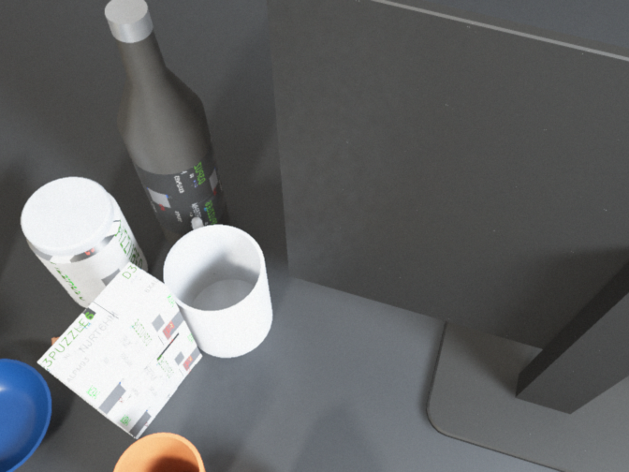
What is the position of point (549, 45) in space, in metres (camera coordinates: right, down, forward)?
(0.108, -0.087, 0.277)

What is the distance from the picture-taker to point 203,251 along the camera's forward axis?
1.988ft

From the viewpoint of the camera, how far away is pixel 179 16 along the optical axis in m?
0.877

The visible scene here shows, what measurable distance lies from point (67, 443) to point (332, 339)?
0.271m

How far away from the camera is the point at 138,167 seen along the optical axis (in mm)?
566

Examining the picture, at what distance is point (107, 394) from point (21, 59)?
546 millimetres

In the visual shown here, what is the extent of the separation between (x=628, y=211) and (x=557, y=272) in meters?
0.090

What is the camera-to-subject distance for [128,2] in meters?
0.452

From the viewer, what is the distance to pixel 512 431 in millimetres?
585

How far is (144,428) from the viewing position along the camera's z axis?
0.595 m

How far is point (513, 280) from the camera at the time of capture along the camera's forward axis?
18.25 inches

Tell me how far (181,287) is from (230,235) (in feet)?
0.251

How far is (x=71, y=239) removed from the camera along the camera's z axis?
547 millimetres

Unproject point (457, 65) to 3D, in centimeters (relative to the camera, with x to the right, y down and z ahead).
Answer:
(7.1, -8.5, 30.4)

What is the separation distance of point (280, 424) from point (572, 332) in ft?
0.944

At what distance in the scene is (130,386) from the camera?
51.9 centimetres

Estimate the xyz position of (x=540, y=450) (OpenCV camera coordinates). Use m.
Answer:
(0.215, 0.205, 0.576)

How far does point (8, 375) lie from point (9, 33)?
1.625 ft
